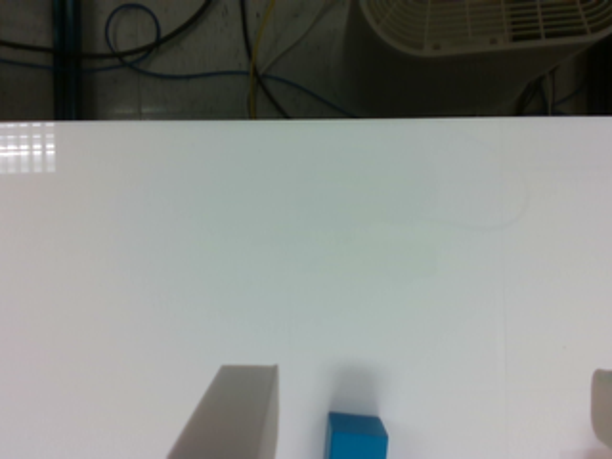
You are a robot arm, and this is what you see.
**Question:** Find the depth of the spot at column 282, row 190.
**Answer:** 324 millimetres

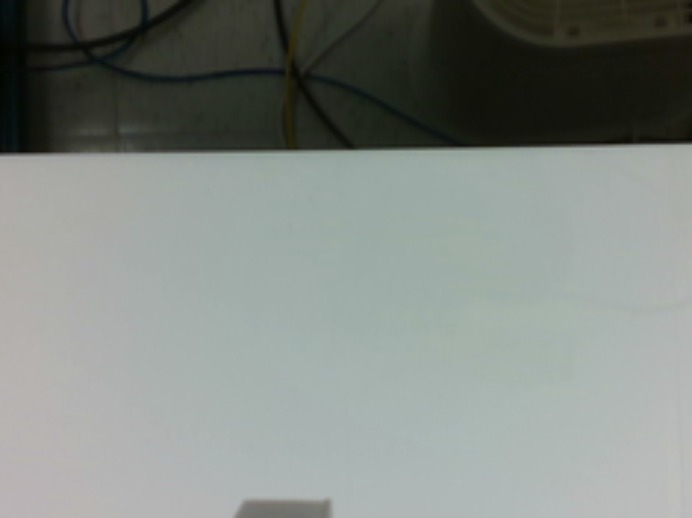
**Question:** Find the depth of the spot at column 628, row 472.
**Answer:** 317 millimetres

